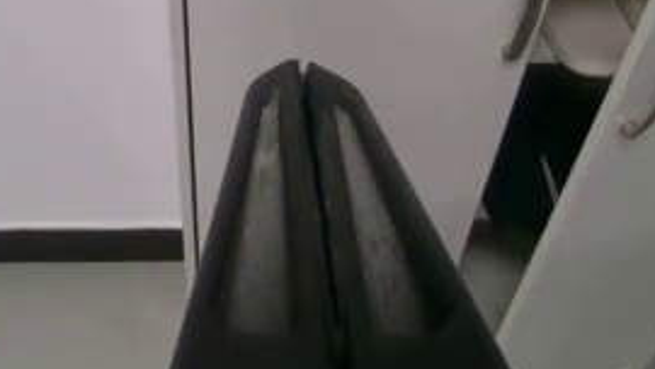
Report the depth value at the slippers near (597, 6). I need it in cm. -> The depth is 63.2 cm.
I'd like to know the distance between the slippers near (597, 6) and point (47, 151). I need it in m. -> roughly 0.597 m
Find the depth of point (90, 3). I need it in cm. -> Roughly 73.4 cm from the viewpoint.
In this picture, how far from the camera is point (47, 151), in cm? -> About 88.4 cm from the camera.
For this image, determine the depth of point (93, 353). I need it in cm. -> I'd estimate 96.0 cm.
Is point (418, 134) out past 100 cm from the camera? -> No
